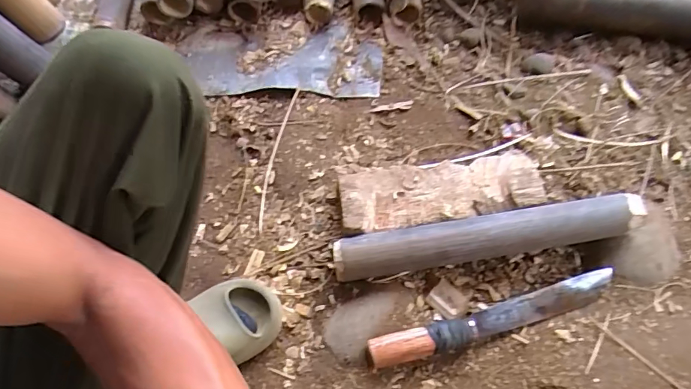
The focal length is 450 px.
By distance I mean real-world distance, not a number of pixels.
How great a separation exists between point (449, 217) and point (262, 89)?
38.9 centimetres

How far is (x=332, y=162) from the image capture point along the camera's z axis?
2.362 ft

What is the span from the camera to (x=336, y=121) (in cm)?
74.9

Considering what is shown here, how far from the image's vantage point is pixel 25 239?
0.249m

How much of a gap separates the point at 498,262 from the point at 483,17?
48.0 centimetres

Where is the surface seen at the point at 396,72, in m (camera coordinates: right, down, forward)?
(0.092, -0.219, 0.800)

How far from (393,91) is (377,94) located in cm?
2.8

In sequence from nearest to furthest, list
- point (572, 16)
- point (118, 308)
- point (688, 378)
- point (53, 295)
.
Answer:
point (53, 295) → point (118, 308) → point (688, 378) → point (572, 16)

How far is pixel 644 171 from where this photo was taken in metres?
0.686

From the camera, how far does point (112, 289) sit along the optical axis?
0.296 meters

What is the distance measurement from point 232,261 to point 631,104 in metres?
0.700

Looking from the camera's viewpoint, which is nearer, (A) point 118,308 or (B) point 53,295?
(B) point 53,295

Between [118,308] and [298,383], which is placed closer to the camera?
[118,308]

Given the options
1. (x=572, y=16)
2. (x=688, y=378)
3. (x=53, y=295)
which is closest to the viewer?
(x=53, y=295)

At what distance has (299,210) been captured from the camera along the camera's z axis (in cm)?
68.9

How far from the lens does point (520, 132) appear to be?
2.395ft

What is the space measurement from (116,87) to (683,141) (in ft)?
2.666

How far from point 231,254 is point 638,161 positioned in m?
0.645

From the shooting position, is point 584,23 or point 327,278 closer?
point 327,278

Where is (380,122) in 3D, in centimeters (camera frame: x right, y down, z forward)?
(5.9, -12.1, 75.0)

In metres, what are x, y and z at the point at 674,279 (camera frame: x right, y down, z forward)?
(0.459, 0.119, 0.622)

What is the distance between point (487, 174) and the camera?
671 millimetres

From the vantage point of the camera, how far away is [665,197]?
0.668 metres
